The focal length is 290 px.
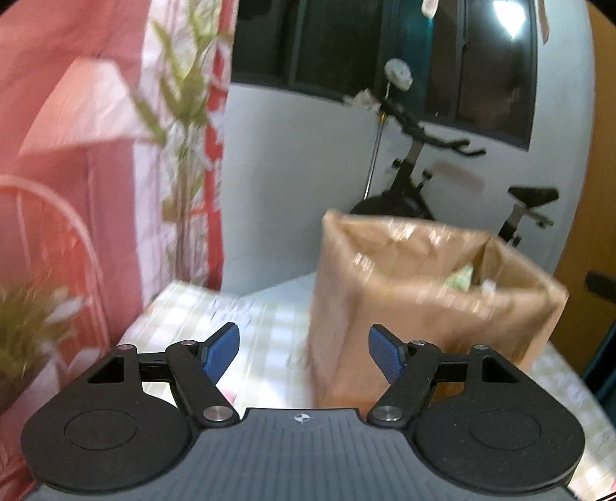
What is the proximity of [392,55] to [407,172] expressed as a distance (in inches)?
37.26

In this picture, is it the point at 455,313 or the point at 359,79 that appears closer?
the point at 455,313

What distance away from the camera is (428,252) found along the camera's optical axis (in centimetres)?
41.1

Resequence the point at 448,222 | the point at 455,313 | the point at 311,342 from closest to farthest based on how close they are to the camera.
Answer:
the point at 455,313
the point at 311,342
the point at 448,222

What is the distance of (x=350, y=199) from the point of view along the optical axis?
5.438 feet

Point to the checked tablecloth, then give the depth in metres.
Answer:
(266, 339), 0.459 metres

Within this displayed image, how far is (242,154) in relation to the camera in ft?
3.566

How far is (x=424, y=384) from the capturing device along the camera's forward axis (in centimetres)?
7.0

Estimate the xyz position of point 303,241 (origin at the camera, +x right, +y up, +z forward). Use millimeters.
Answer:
(6, 100, 1526)

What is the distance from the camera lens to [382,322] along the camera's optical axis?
226 millimetres

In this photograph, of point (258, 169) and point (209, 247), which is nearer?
point (209, 247)

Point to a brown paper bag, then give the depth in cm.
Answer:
[424,285], 21.8 cm

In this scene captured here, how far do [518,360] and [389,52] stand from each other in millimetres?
1931

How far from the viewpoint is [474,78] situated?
3.827 feet

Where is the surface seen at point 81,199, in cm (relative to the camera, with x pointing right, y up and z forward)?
(-29.7, 8.2, 29.5)

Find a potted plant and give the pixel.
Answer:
[27,328]

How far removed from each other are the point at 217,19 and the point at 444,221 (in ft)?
4.637

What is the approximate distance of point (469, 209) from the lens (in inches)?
51.53

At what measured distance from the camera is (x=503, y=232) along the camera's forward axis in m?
0.992

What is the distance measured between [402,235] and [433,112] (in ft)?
5.033
